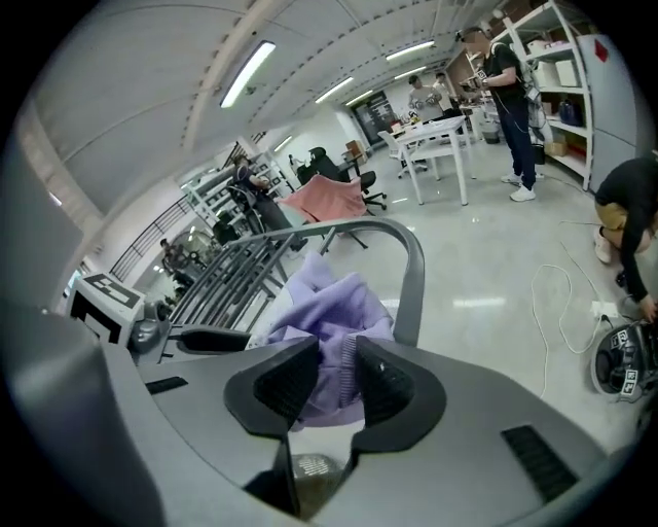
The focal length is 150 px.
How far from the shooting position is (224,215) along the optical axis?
7.485ft

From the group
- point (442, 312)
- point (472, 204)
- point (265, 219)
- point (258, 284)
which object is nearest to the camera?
point (258, 284)

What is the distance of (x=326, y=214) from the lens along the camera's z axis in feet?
4.606

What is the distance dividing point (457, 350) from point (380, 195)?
2.159 m

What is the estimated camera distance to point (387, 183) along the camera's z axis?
2616mm

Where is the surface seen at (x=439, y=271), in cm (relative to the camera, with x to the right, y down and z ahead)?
(71.9, 5.7, 98.3)

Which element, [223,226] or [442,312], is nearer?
[442,312]

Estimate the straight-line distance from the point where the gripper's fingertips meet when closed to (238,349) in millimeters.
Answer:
141

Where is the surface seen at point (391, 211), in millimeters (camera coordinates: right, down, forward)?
(676, -655, 1855)

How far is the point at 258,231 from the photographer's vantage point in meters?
2.064

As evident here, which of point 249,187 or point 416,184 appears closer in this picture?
point 416,184

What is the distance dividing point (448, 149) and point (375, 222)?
5.072ft

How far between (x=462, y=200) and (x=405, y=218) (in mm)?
624

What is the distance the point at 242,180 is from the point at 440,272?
2350 millimetres

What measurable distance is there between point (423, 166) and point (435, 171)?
0.656 m

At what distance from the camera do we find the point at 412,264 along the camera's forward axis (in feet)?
0.468

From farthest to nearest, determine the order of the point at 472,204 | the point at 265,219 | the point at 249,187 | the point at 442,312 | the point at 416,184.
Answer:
the point at 265,219, the point at 249,187, the point at 416,184, the point at 472,204, the point at 442,312

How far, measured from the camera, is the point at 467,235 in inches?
40.65

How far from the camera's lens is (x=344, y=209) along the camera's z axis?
53.93 inches

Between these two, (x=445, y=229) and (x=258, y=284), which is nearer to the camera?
(x=258, y=284)

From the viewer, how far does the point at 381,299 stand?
1.087 meters

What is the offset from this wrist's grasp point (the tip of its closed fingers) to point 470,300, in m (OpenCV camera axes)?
(0.786, 0.165, 0.629)

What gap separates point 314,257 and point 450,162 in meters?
3.197

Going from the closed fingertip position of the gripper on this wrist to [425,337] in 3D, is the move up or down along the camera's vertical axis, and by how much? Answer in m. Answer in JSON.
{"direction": "down", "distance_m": 0.361}

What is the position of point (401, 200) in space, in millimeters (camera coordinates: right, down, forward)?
(861, -853, 1930)

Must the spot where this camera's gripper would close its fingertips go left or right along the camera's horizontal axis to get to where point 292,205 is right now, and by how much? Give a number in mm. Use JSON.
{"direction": "left", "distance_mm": 417}

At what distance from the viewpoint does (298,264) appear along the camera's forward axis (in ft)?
6.964
